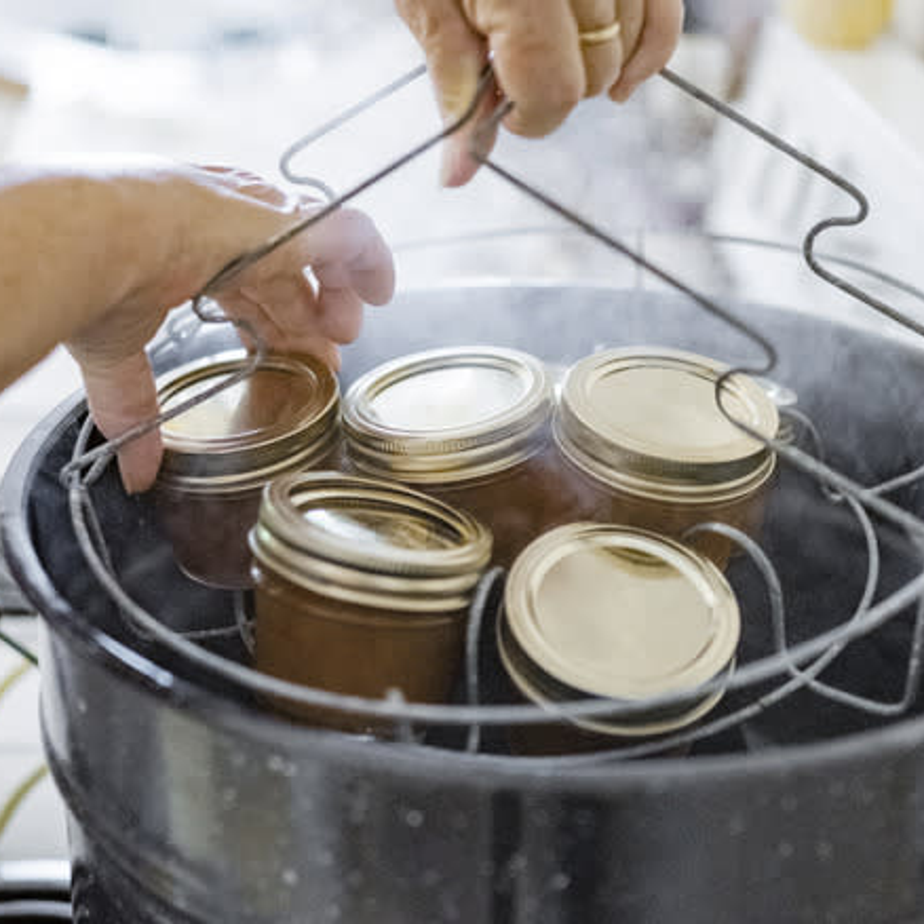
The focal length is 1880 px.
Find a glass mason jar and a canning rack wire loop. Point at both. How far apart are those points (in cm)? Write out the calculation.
Glass mason jar: at (361, 591), depth ≈ 59.6 cm
Canning rack wire loop: at (804, 463), depth ≈ 57.7 cm
Gap across the image ≈ 14.4 cm
Depth gap = 59.6 − 57.7 = 1.9 cm
Straight-line distance = √(gap across the image² + depth gap²) = √(14.4² + 1.9²) = 14.5 cm
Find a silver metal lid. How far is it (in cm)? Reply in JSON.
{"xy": [370, 543], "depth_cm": 60.5}
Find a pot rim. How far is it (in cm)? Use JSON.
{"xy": [595, 775], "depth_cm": 51.4}
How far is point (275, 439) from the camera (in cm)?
69.8
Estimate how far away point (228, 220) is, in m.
0.671
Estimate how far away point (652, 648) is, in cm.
61.8
